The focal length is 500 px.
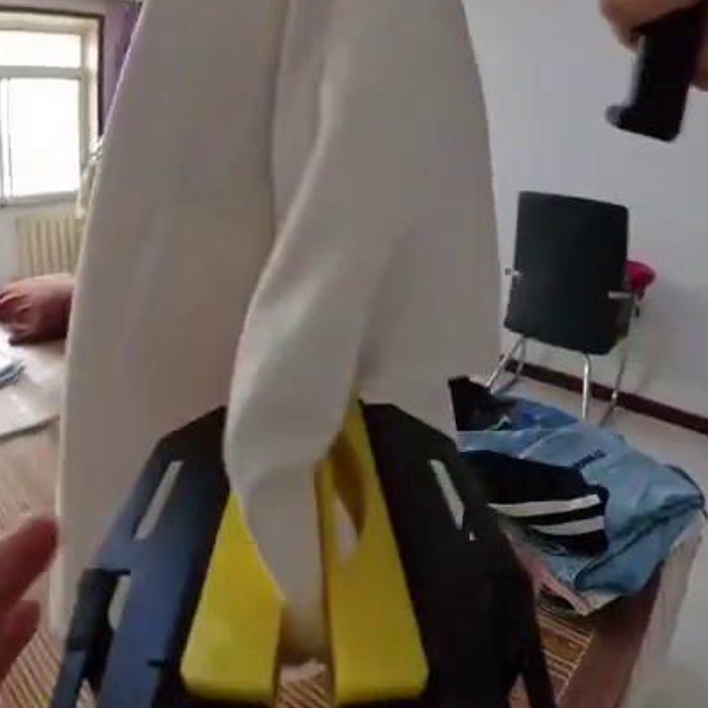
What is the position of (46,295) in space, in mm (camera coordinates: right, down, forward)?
(-1024, -212, 1462)

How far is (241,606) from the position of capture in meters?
0.069

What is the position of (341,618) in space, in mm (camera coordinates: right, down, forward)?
(-1, 39, 68)

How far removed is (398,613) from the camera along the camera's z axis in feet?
0.228

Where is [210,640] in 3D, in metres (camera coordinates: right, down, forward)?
(-0.020, 0.042, 0.063)

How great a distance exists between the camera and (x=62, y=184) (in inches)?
154.27

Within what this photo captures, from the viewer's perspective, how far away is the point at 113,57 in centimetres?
378.2

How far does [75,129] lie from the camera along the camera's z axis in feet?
12.788

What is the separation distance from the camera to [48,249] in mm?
3842

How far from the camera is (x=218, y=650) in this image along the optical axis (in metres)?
0.061

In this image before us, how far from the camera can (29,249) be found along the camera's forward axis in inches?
145.77

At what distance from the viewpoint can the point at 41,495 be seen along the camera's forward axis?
75.1 cm
